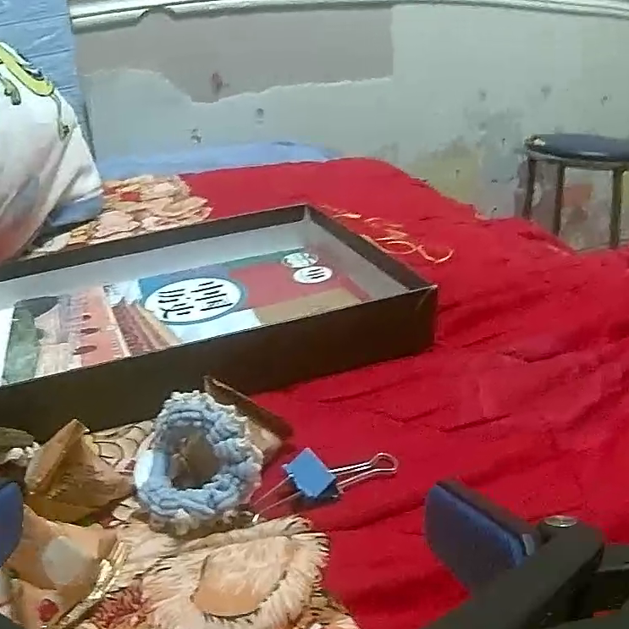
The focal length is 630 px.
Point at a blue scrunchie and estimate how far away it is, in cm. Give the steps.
Position in the image: (175, 509)
Endpoints: (183, 534), (221, 403)
Apparent size = sqrt((221 - 183)**2 + (534 - 403)**2) = 136 px
Physical size ~ 5.9 cm
Depth = focal length * physical size / apparent size = 630 * 5.9 / 136 = 27.3 cm
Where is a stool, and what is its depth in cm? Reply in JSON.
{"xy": [570, 150], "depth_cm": 112.2}
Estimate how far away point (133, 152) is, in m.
1.30
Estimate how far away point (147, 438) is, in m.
0.33
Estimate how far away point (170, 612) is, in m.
0.22
